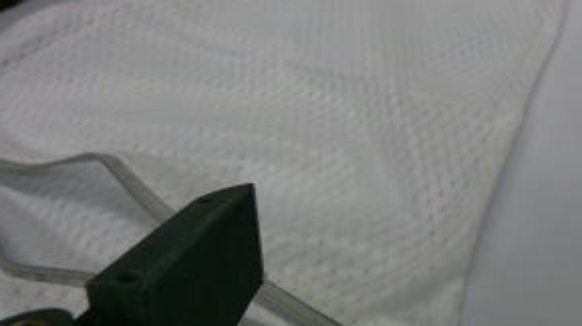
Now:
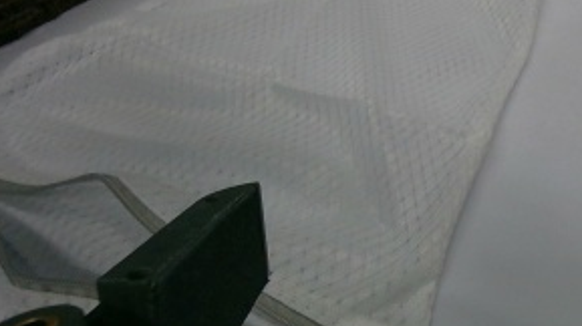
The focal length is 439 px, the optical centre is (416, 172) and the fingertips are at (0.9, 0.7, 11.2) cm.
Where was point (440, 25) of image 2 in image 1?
out of view
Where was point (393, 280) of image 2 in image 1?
[418, 276]
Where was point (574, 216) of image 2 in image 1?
out of view
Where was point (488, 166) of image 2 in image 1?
[518, 152]
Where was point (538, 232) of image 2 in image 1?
[573, 226]
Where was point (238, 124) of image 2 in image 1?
[248, 102]
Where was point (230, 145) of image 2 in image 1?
[239, 125]
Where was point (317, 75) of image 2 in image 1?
[332, 51]
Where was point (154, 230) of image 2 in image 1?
[157, 217]
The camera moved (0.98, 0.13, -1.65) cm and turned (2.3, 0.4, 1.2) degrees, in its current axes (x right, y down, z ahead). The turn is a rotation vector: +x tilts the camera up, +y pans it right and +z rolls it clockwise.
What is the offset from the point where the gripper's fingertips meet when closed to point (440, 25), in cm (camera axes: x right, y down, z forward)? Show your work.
Same point in image 1: out of view, so can't triangulate
Depth by eye ≈ 31.5 cm
Right of the camera = (x − centre x) × depth ÷ focal length = (440 − 416) × 31.5 ÷ 439 = 1.7 cm
Down from the camera = (y − centre y) × depth ÷ focal length = (25 − 172) × 31.5 ÷ 439 = -10.5 cm
Offset = (right, down, depth) − fingertips = (1.7, -10.5, 31.5) − (0.9, 0.7, 11.2) = (0.8, -11.2, 20.3) cm
Would closing now pinch that exact spot? no
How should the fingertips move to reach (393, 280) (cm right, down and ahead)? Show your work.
Same point in image 1: (418, 276)
Lens distortion: small
Corrected for the turn = (418, 276) rotated by (-2.3, -0.4, -1.2) degrees = (417, 295)
Disparity in x = 417 − 393 = 24 px
Pixels from centre = 417 − 416 = 1 px
Depth = (focal length × move right − pixels from centre × move ahead) ÷ disparity = (439 × 0.98 − 1 × (-1.65)) ÷ 24 = (430.22 − (-1.65)) ÷ 24 = 431.87 ÷ 24 = 18.0 cm
Right of the camera = (x − centre x) × depth ÷ focal length = (393 − 416) × 18.0 ÷ 439 = -0.9 cm
Down from the camera = (y − centre y) × depth ÷ focal length = (280 − 172) × 18.0 ÷ 439 = 4.4 cm
Offset = (right, down, depth) − fingertips = (-0.9, 4.4, 18.0) − (0.9, 0.7, 11.2) = (-1.8, 3.7, 6.8) cm
Would closing now pinch that exact spot? no
